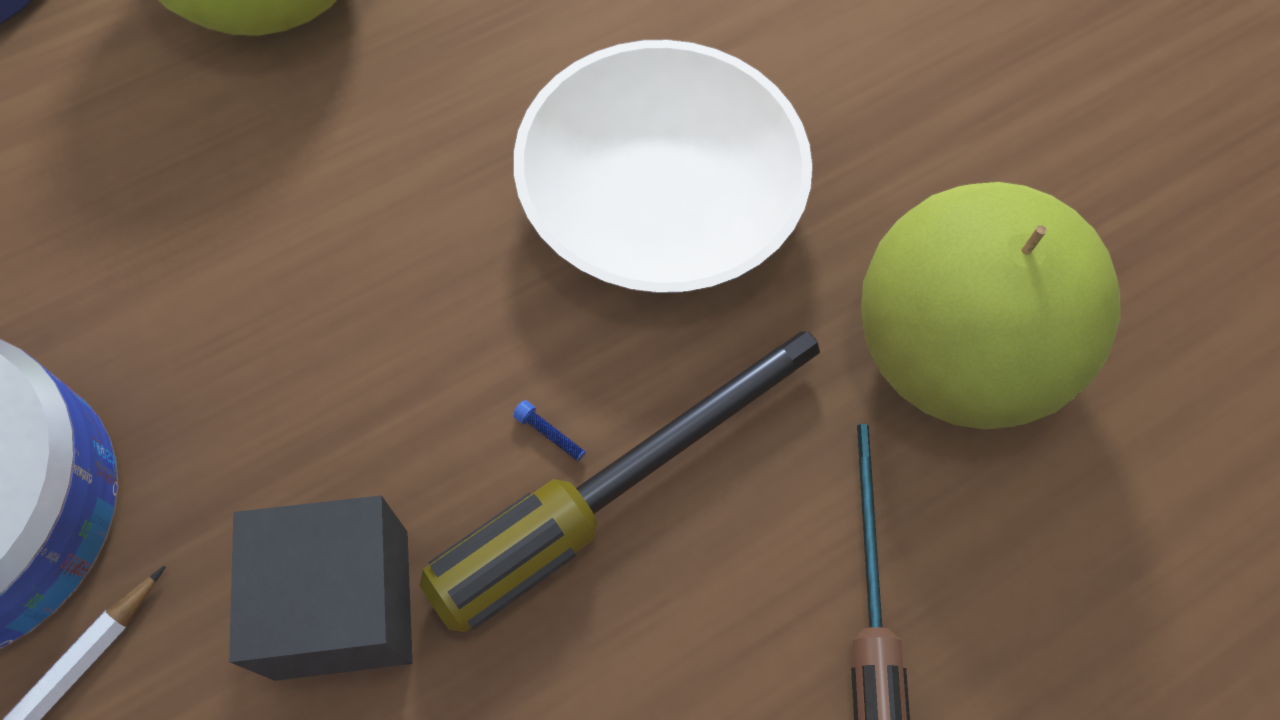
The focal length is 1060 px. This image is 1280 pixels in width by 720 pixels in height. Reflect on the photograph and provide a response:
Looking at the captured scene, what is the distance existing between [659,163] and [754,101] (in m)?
0.036

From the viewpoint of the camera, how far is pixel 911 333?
0.273 m

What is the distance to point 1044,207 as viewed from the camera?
273 mm

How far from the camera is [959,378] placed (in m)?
0.270

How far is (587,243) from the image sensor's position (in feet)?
1.065

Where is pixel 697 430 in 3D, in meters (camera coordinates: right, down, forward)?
(0.016, 0.020, 0.295)

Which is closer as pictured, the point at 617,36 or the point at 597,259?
the point at 597,259

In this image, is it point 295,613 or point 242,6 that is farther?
point 242,6

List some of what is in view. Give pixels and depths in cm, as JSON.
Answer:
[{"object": "bolt", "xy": [547, 430], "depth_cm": 30.4}, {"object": "block", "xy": [320, 589], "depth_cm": 25.3}]

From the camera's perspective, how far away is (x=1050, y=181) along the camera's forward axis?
34.7cm

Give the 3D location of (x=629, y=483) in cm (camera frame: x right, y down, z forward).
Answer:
(-0.3, 3.4, 29.0)

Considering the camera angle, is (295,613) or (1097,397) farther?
(1097,397)

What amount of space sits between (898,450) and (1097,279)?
7.4 centimetres

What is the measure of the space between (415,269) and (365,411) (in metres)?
0.048

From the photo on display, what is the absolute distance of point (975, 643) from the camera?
287 millimetres

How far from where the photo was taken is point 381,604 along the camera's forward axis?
0.828ft

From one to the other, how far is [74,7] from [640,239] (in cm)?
21.6

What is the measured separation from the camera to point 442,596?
0.882 feet
